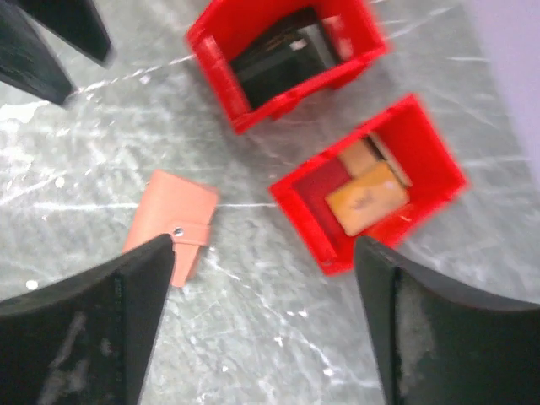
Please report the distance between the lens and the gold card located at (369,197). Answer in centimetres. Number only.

40.1

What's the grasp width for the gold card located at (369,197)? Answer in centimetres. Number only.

5.7

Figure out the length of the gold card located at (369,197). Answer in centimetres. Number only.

9.0

